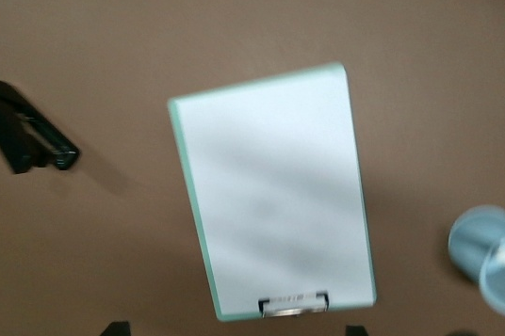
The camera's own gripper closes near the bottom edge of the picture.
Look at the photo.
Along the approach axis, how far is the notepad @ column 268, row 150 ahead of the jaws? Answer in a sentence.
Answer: Looking down the gripper's axis, the fingertips are behind the notepad @ column 268, row 150 by 30.8 cm.
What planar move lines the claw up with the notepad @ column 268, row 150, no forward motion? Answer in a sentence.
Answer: The sideways and vertical offset from the gripper's axis to the notepad @ column 268, row 150 is 1.7 cm to the right and 8.9 cm up.
